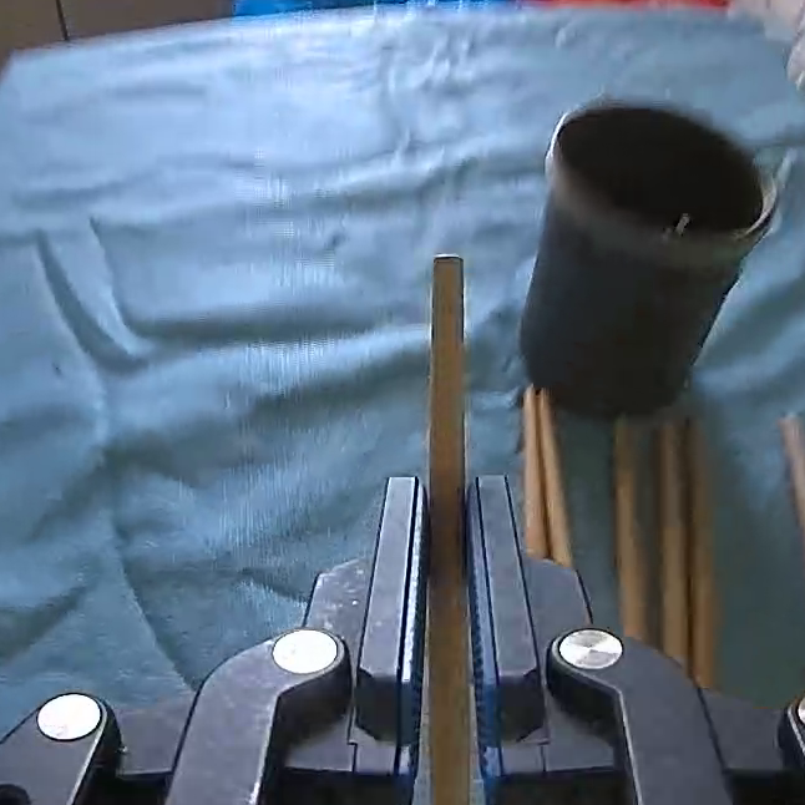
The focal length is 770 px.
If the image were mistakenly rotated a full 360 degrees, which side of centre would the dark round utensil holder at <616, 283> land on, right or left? right
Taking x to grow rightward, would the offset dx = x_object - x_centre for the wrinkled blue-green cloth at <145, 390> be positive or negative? negative
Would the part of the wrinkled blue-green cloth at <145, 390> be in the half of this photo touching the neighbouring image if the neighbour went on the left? yes
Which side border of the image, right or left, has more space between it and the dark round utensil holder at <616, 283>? left
